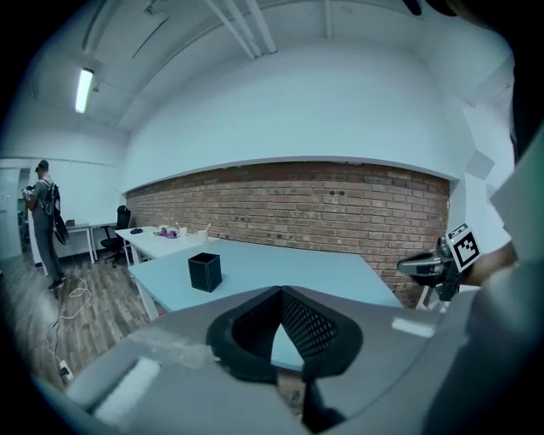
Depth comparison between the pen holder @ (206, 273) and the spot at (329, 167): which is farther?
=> the spot at (329, 167)
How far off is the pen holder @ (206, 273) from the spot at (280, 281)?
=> 11.7 inches
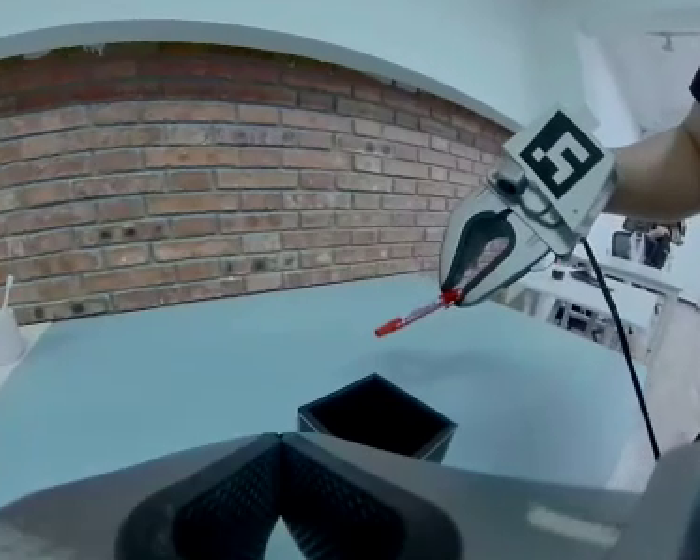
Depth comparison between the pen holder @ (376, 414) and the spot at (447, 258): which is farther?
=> the spot at (447, 258)
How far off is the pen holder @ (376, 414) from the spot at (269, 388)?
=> 8.1 inches
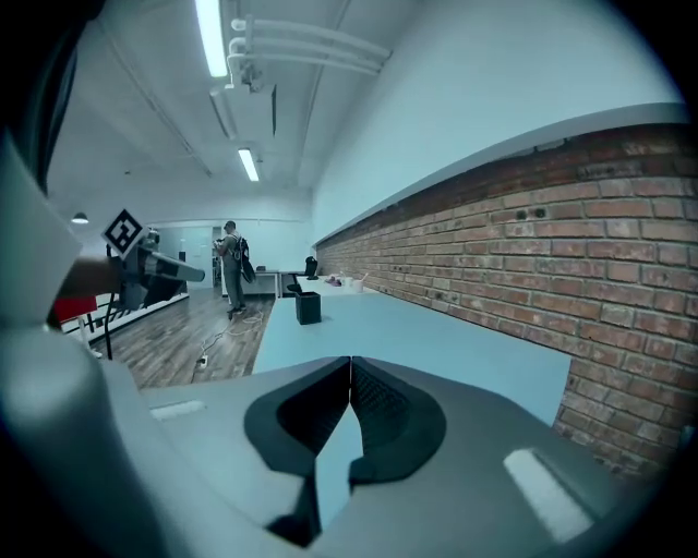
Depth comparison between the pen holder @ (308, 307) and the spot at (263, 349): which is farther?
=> the pen holder @ (308, 307)
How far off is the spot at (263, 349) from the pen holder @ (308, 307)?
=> 9.6 inches
